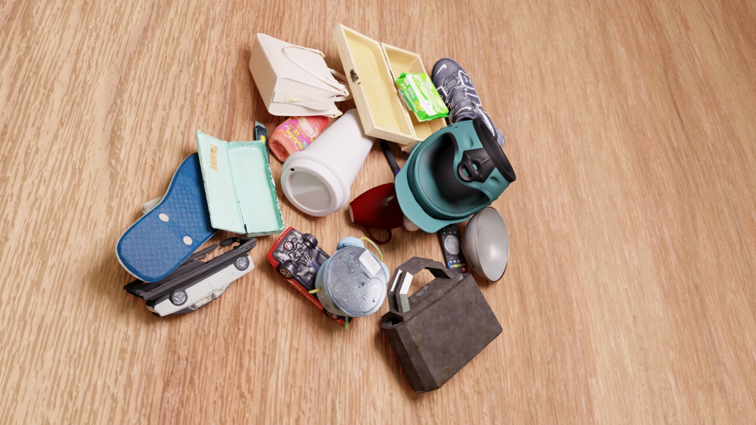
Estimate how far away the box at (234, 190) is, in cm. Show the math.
Edges: (197, 131), (281, 231)
Actual size across the view ≈ 22.3 cm
Size in the image = √((281 − 197)² + (231 − 131)²) = 131 px
Focal length ≈ 540 px
Distance = focal length × actual size ÷ size in the image = 540 × 22.3 ÷ 131 = 91.9 cm
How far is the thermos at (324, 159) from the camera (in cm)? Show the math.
Edges: (289, 202), (373, 137)
Actual size across the view ≈ 19.7 cm
Size in the image = √((373 − 289)² + (202 − 137)²) = 106 px
Distance = focal length × actual size ÷ size in the image = 540 × 19.7 ÷ 106 = 100.4 cm
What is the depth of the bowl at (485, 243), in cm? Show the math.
Edges: (489, 206), (489, 280)
Actual size across the view ≈ 14.9 cm
Size in the image = 280 − 206 = 74 px
Distance = focal length × actual size ÷ size in the image = 540 × 14.9 ÷ 74 = 108.7 cm
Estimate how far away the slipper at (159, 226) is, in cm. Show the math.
Edges: (199, 165), (119, 263)
Actual size across the view ≈ 20.2 cm
Size in the image = √((199 − 119)² + (263 − 165)²) = 127 px
Distance = focal length × actual size ÷ size in the image = 540 × 20.2 ÷ 127 = 85.9 cm
